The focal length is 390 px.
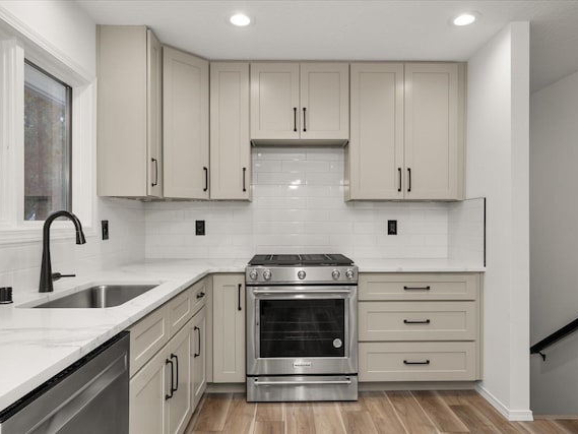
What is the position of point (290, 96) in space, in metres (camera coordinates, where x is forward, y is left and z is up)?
(3.00, -0.01, 0.92)

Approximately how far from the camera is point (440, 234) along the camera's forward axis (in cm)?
338

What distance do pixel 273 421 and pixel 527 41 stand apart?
2796 mm

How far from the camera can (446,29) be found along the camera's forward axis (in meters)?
2.53

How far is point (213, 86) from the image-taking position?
2.99 meters

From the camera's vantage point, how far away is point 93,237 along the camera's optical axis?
96.8 inches

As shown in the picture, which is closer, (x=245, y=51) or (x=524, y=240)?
(x=524, y=240)

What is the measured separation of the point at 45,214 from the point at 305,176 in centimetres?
193

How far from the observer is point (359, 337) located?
2750 millimetres

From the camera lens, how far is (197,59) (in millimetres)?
2917

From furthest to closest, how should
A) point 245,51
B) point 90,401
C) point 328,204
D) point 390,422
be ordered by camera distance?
point 328,204
point 245,51
point 390,422
point 90,401

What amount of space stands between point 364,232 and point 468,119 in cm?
120

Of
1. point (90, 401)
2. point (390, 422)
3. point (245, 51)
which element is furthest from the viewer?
point (245, 51)

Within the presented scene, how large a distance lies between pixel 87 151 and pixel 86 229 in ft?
1.62

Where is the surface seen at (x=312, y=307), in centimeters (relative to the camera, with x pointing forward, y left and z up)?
(269, -16, -62)

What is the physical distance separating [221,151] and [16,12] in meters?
1.48

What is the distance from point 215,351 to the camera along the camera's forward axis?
2740 mm

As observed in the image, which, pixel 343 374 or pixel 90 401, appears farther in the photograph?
pixel 343 374

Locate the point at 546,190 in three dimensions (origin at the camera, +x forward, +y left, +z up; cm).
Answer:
(347, -227, 23)

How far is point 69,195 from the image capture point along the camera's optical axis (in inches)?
94.8

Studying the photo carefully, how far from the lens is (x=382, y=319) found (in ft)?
9.03

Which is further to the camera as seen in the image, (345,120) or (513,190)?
(345,120)

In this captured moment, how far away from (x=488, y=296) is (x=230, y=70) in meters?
2.47
